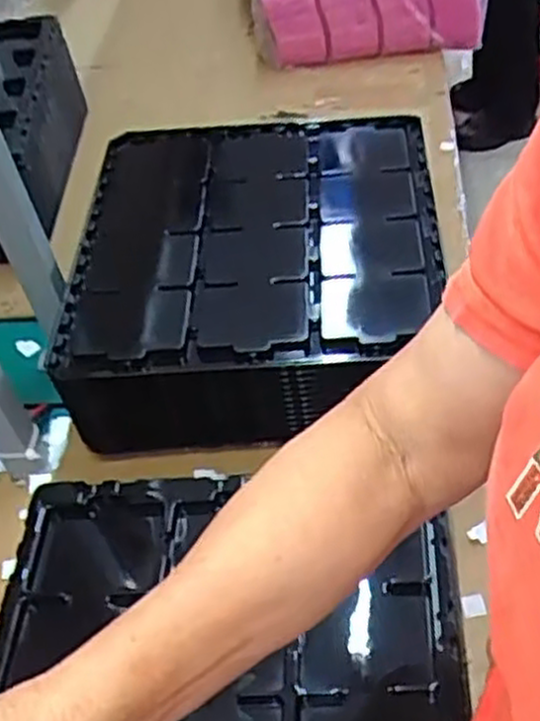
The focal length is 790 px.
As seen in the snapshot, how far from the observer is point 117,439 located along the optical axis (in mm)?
734

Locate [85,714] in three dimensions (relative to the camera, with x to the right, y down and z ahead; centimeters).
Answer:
(-6.5, 12.5, 27.5)

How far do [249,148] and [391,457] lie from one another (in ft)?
1.928

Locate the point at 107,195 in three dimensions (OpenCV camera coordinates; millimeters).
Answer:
(-167, -169, 885)

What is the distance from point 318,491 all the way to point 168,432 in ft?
1.222

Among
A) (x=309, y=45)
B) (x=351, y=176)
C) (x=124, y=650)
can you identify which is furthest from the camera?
(x=309, y=45)

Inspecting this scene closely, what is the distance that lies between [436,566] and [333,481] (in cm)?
24.3

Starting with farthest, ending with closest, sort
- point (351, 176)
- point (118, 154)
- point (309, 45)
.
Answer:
point (309, 45) > point (118, 154) > point (351, 176)

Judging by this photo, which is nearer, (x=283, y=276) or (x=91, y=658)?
(x=91, y=658)

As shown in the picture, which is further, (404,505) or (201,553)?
(404,505)

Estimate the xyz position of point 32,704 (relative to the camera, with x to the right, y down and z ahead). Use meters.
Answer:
(-0.083, 0.121, 0.276)

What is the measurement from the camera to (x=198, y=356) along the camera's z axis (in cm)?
69.0

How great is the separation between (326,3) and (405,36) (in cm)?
17.2

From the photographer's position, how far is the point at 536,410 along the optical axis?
0.262 metres

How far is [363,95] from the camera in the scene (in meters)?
1.269

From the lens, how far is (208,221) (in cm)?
81.3

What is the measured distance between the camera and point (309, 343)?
682mm

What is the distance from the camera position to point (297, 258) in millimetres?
756

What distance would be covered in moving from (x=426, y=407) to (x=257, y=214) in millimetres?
494

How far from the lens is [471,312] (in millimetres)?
319

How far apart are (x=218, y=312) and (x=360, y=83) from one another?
2.404ft

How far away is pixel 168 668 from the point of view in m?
0.299

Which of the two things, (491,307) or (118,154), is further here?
(118,154)
